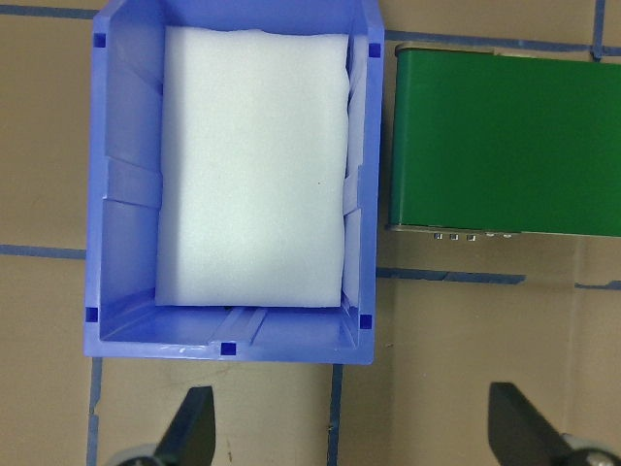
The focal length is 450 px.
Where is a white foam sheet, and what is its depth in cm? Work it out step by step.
Pixel: (255, 116)
Opposite edges: (248, 305), (259, 31)
Size in the image = √((259 - 248)² + (305 - 31)²) = 274 px
Physical size ≈ 25.1 cm
Distance = focal length × physical size / size in the image = 450 × 25.1 / 274 = 41.2 cm
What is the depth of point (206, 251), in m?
0.41
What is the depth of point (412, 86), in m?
0.38
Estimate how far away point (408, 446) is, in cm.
44.8
